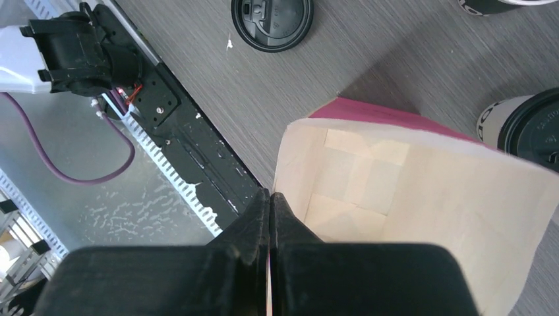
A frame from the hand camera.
Given the spot at pixel <70, 112> and the spot at pixel <515, 51>, return the one closer to the camera.
Options: the spot at pixel <515, 51> | the spot at pixel <70, 112>
-> the spot at pixel <515, 51>
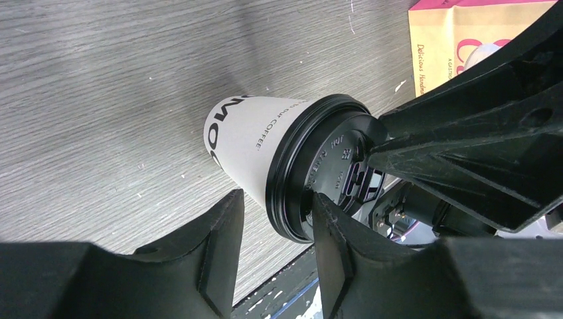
Given the spot at pixel <69, 57> and the spot at pixel <399, 88>, return the one closer to the camera.
Options: the spot at pixel <399, 88> | the spot at pixel <69, 57>
-> the spot at pixel <69, 57>
